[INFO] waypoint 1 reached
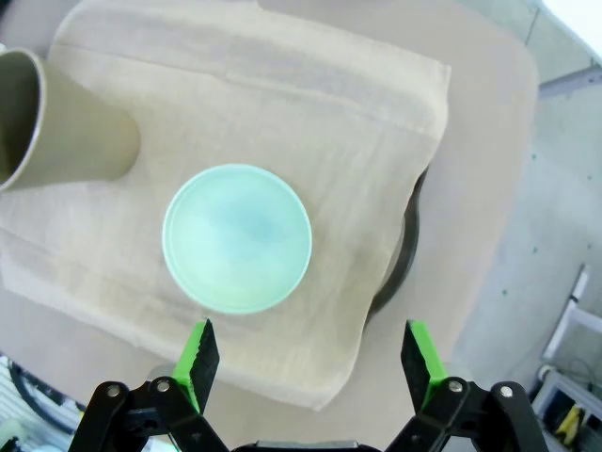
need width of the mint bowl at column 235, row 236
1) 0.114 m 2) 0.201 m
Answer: 1
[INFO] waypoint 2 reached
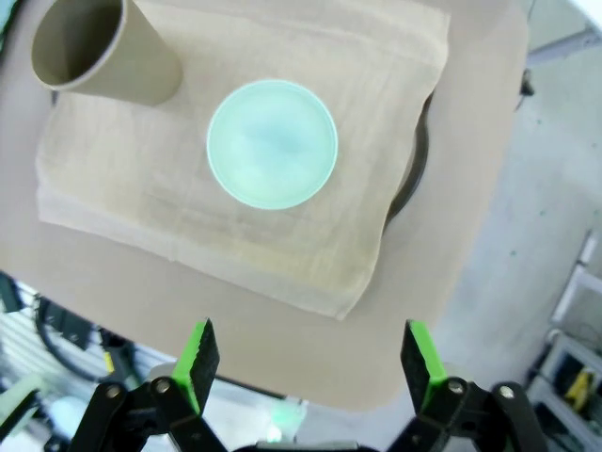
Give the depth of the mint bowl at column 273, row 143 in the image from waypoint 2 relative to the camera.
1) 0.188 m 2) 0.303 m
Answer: 2
